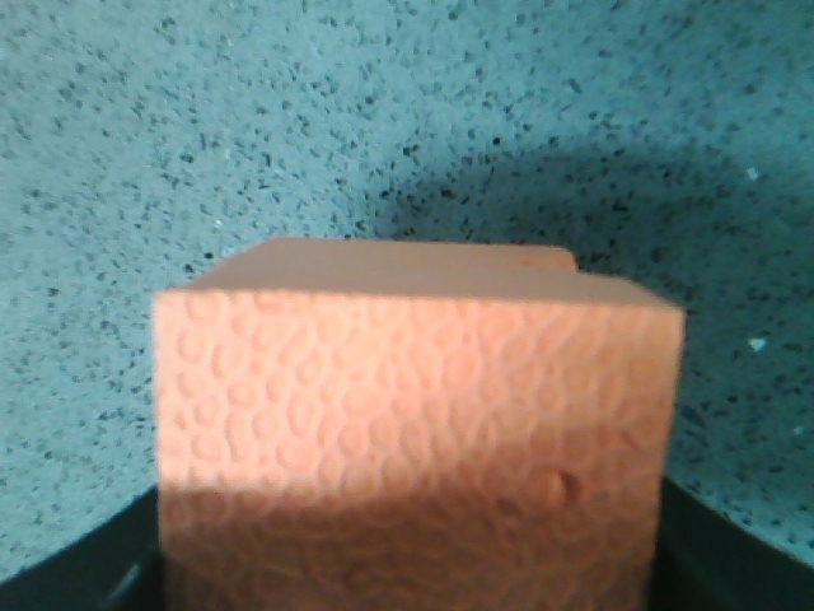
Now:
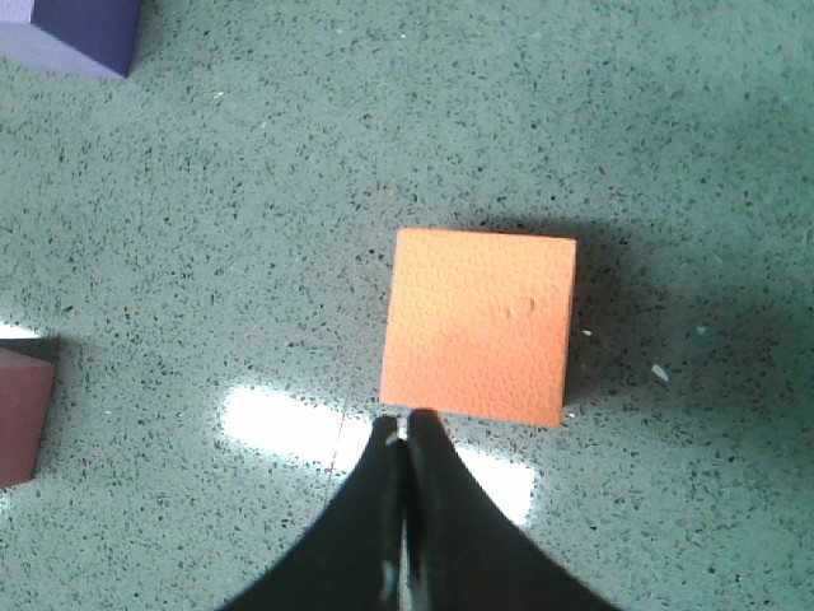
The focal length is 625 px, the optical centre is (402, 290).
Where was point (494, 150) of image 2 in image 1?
[389, 65]
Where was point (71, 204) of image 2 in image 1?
out of view
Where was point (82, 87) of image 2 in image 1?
out of view
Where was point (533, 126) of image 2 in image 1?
[452, 16]
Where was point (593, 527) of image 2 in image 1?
out of view
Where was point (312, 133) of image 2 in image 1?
[79, 58]
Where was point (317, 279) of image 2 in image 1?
[128, 308]
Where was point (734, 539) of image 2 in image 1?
out of view
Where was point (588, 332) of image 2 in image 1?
hidden
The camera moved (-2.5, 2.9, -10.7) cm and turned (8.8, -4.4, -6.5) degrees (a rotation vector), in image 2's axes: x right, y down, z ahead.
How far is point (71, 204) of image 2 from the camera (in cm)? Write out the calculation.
In image 1: out of view, so can't triangulate
Depth by eye ≈ 31.9 cm
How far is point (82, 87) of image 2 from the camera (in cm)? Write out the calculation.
In image 1: out of view, so can't triangulate
Depth by eye ≈ 32.3 cm
